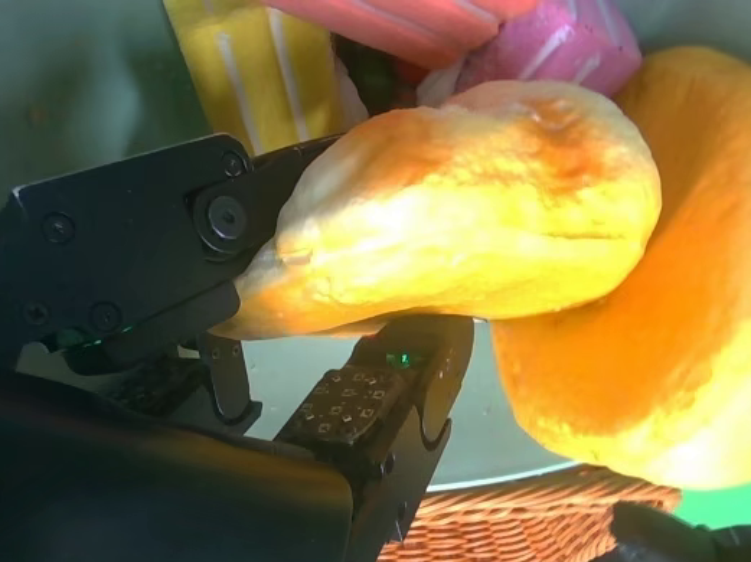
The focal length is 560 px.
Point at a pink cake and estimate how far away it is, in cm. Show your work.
Position in the image: (551, 51)
Opposite edges: (485, 45), (637, 48)
Apparent size = √((637 - 485)² + (48 - 45)²) = 152 px
True size ≈ 3.7 cm
Depth = focal length × true size / apparent size = 560 × 3.7 / 152 = 13.6 cm
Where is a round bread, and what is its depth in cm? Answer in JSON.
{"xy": [436, 179], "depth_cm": 7.9}
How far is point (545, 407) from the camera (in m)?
0.149
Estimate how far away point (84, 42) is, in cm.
14.7
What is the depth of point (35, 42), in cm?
14.6
